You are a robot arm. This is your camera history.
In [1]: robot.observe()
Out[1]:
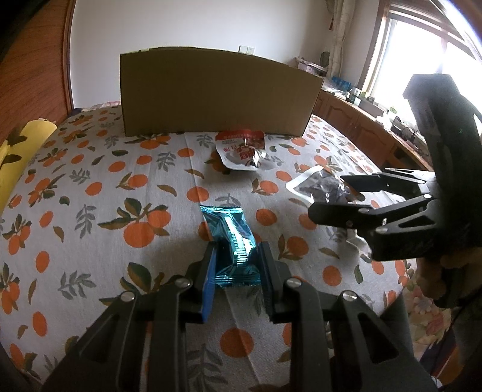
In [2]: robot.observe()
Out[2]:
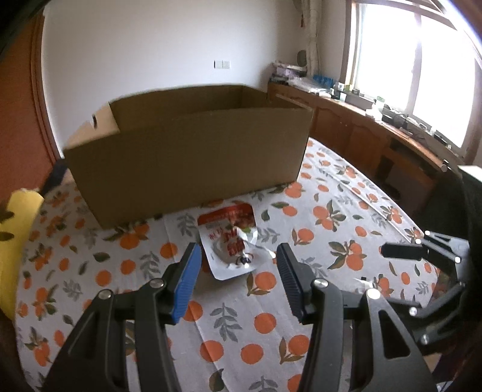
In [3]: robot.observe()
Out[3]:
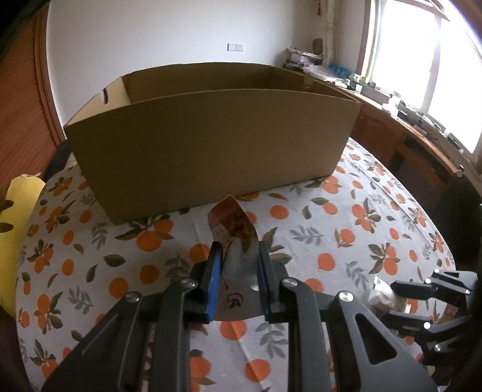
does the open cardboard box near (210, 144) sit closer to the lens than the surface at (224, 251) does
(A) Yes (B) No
B
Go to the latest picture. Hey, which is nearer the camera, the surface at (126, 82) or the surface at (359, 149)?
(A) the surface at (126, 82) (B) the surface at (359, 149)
A
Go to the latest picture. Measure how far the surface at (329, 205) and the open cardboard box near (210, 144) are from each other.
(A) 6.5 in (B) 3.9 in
A
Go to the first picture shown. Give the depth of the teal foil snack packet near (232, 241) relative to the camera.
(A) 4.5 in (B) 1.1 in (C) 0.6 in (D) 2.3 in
A
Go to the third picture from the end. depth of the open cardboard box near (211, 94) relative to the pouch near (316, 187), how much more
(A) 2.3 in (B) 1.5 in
A
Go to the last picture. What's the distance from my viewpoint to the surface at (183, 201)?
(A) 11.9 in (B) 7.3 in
B
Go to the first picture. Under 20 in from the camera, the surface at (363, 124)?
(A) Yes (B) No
B
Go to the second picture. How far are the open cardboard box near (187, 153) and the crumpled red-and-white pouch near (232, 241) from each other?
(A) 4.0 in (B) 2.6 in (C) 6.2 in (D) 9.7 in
A
